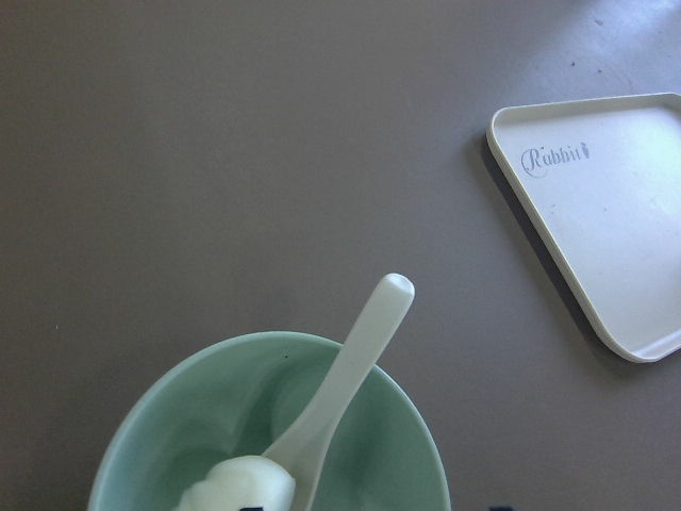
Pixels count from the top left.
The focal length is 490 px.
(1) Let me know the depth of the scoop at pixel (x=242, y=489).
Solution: about 197 mm
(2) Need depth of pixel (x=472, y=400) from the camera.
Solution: about 289 mm
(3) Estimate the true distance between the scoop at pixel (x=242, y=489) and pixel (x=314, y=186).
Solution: about 186 mm
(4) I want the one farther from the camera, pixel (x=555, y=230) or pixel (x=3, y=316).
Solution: pixel (x=555, y=230)
